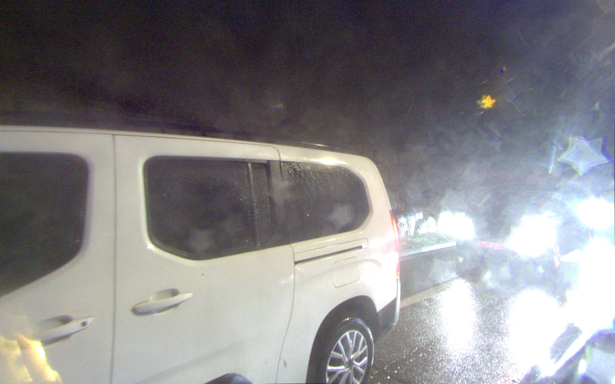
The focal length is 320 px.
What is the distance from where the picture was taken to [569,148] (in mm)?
32931

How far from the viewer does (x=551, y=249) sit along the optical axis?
583 centimetres

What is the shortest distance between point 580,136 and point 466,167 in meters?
29.8

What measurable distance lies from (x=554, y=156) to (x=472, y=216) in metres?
33.1

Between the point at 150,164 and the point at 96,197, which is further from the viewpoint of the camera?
the point at 150,164

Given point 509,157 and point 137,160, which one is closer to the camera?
point 137,160

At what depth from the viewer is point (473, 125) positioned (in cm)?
2129

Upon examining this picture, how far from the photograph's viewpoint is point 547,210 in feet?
20.4

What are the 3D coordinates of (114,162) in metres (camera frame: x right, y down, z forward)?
(-0.81, -0.11, 1.36)

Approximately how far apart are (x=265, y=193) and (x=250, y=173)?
0.47 feet

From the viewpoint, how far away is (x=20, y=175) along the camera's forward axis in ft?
3.76

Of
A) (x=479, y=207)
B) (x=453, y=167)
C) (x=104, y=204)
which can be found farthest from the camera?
(x=453, y=167)

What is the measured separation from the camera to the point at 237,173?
1768 millimetres

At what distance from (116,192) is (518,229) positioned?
6.79 metres

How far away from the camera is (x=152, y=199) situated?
138 cm

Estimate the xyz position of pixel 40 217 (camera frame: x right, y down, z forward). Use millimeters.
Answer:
(-1065, 113, 1288)

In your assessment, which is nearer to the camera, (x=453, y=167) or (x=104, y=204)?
(x=104, y=204)

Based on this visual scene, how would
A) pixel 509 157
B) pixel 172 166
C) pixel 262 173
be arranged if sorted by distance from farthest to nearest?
pixel 509 157
pixel 262 173
pixel 172 166

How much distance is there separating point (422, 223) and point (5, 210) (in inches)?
394

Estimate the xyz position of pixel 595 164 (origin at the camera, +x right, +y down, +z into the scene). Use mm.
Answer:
(33405, -2580, 36363)

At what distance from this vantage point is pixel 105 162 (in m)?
1.34

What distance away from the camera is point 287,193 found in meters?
1.97

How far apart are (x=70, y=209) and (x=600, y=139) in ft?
164
